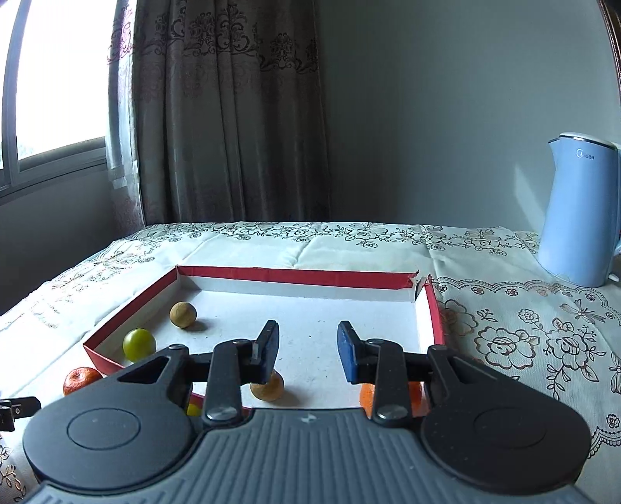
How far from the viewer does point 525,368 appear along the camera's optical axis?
0.647 feet

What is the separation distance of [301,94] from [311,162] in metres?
0.32

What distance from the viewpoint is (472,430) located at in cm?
4.5

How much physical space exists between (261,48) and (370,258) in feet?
3.29

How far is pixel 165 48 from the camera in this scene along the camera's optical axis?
1.976 feet

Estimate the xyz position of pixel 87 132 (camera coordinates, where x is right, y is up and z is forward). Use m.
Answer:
(-0.729, 0.418, 0.692)

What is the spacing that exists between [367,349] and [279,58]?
124.4 centimetres

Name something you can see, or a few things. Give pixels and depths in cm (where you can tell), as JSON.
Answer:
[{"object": "round tan-brown fruit", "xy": [183, 315], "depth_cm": 28.6}, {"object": "round green fruit", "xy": [139, 343], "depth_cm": 23.1}, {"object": "pale blue electric kettle", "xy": [580, 209]}, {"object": "orange fruit", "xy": [367, 396]}]

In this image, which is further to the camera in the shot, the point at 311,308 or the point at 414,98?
the point at 414,98

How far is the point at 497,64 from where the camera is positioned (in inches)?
26.57

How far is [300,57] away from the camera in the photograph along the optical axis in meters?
1.07

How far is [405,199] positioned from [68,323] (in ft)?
3.74

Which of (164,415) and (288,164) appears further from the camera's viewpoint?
(288,164)

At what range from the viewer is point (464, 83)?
0.79 m

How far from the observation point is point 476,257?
0.42 meters

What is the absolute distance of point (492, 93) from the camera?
73.0cm

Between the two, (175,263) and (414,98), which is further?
(414,98)

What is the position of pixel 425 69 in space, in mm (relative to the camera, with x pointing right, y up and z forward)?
(449, 717, 861)
